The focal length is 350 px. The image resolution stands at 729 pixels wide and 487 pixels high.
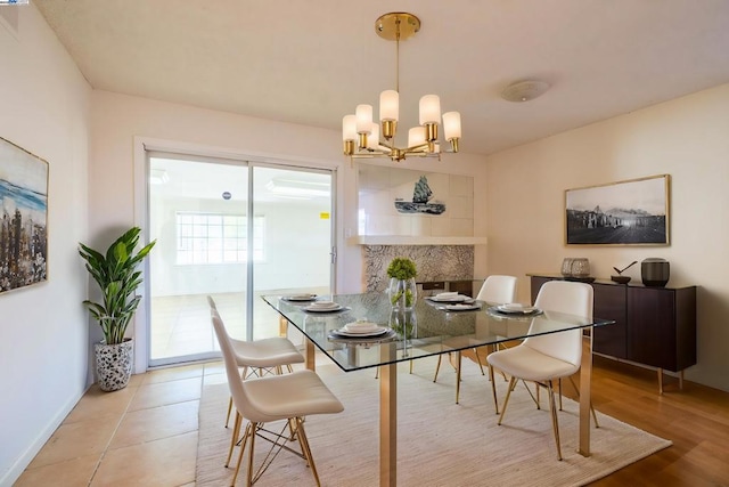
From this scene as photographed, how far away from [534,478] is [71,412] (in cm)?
295

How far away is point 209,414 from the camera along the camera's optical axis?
7.79 feet

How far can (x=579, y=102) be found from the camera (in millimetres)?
3100

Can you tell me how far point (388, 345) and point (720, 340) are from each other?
306cm

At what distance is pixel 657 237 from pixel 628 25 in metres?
1.98

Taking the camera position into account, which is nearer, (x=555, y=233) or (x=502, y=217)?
(x=555, y=233)

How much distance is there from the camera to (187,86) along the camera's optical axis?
287cm

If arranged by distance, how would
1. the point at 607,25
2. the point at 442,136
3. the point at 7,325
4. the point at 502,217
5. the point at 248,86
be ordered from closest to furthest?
the point at 7,325
the point at 607,25
the point at 248,86
the point at 442,136
the point at 502,217

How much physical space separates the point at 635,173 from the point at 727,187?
68 centimetres

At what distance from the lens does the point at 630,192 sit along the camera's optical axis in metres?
3.32

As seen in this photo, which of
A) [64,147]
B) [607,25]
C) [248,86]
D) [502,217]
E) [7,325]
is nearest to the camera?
[7,325]

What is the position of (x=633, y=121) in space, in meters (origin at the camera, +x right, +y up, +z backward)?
(2.56, 1.16, -3.30)

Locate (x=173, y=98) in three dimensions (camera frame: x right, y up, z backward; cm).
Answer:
(-172, 130, -312)

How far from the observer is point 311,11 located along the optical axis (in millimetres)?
1948

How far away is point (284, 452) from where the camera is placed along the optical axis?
195 cm

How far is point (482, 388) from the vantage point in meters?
2.79

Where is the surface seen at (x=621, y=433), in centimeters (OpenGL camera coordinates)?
(156, -115, -210)

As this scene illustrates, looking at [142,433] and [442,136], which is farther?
[442,136]

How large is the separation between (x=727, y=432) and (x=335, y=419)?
2434 mm

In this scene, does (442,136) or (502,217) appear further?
(502,217)

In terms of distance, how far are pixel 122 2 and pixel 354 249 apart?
2.87m

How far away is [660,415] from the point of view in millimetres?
2355

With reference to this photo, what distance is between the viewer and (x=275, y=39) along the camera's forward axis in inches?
87.1
